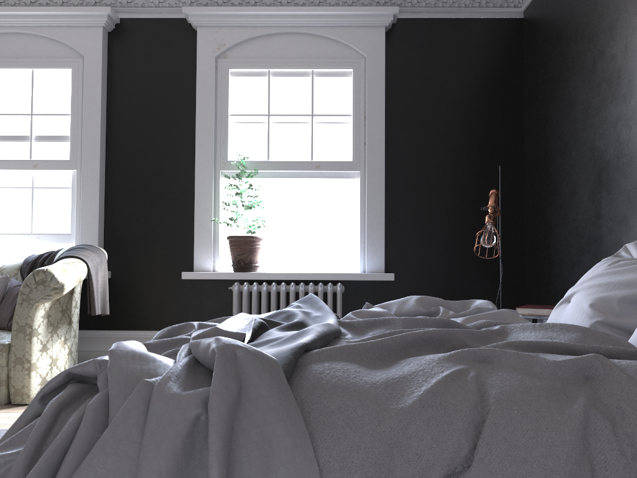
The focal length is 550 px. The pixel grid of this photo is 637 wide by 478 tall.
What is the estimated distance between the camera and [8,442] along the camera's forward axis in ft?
4.43

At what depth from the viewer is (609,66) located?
150 inches

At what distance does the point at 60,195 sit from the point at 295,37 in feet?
9.22

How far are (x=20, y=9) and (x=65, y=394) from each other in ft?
17.3

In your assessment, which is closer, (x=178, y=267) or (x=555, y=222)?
(x=555, y=222)

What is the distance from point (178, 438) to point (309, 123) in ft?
14.9

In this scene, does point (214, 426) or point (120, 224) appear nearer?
point (214, 426)

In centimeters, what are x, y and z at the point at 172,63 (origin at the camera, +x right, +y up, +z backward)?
(-147, 187, -554)

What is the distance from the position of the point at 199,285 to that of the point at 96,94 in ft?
6.97

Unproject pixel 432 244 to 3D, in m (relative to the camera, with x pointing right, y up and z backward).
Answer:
(1.12, 0.05, -5.44)

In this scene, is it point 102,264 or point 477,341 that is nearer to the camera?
point 477,341

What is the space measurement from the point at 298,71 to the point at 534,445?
4760 millimetres

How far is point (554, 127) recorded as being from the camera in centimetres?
474

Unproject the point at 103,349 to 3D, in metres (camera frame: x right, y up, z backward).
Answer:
(-2.11, -0.98, -5.43)

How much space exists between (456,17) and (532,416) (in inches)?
199

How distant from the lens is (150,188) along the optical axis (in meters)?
5.50

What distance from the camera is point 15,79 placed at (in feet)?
18.0

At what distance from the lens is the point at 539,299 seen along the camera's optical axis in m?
5.06

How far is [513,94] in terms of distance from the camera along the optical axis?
216 inches

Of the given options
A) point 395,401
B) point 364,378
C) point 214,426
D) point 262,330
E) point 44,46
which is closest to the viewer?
point 214,426

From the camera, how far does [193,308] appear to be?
545cm

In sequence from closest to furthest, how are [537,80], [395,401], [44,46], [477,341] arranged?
[395,401], [477,341], [537,80], [44,46]

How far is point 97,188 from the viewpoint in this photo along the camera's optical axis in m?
5.36
